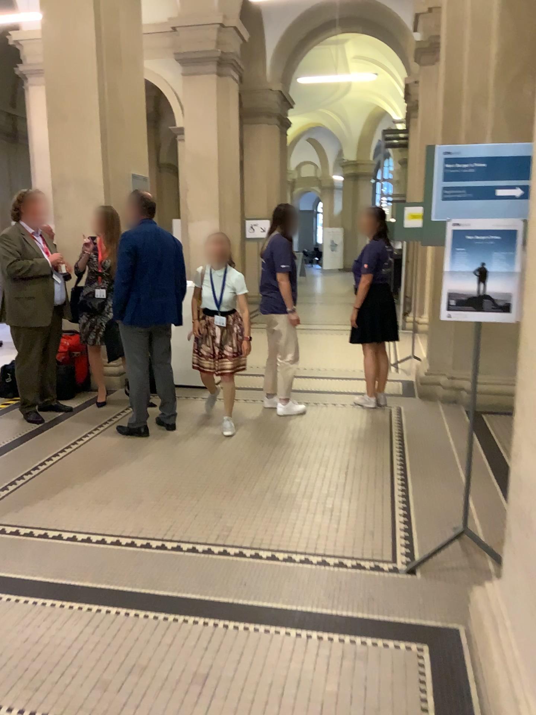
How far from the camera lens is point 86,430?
4.53 m

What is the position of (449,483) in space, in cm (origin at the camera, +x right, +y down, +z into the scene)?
(109, 80, 356)

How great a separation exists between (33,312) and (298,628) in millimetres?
3350

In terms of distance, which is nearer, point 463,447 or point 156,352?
point 463,447

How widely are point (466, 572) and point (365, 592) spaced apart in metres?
0.48

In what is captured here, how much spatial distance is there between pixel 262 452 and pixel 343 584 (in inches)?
64.0

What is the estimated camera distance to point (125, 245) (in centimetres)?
418

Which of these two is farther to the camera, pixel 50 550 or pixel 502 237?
pixel 50 550

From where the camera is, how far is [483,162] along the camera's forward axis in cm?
238

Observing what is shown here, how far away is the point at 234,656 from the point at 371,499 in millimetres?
1438

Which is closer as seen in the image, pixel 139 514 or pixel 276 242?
pixel 139 514

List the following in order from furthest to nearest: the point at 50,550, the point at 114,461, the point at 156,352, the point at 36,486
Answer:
1. the point at 156,352
2. the point at 114,461
3. the point at 36,486
4. the point at 50,550

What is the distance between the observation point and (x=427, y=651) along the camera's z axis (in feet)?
6.90

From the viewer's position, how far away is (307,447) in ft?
13.7

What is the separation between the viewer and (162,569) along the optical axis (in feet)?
8.64

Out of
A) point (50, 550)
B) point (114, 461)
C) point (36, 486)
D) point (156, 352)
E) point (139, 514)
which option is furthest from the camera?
point (156, 352)

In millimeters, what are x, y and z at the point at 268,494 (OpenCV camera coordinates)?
(6, 829, 3410)

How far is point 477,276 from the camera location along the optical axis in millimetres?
2455

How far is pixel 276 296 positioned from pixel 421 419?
1.52m

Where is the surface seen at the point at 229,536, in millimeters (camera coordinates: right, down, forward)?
(-187, 918, 2930)

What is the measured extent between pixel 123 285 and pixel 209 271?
2.18ft

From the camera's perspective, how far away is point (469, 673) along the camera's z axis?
2.04 metres

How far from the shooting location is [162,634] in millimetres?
2205
